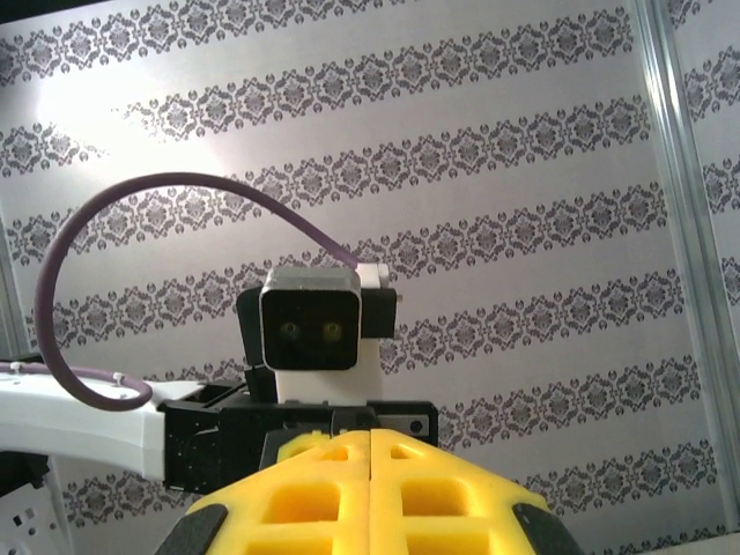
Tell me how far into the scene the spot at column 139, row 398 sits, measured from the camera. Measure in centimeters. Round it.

About 30 cm

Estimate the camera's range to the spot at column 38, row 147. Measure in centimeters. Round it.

About 68 cm

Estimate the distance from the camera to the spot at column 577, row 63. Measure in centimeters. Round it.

About 68 cm

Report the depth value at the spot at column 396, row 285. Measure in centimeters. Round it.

About 69 cm

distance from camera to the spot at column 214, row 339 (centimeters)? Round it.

About 68 cm

